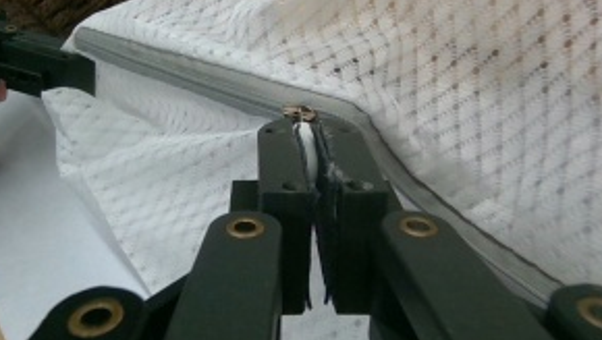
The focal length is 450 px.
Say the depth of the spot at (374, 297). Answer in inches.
Roughly 3.1 inches from the viewpoint.

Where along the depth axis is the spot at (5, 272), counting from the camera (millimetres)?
It's 214 millimetres away.

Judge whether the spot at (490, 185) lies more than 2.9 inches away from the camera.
Yes.

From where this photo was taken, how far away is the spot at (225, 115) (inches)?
It's about 6.2 inches away.

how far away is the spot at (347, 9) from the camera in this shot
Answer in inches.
Its depth is about 6.1 inches.

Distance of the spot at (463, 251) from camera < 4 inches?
Yes.

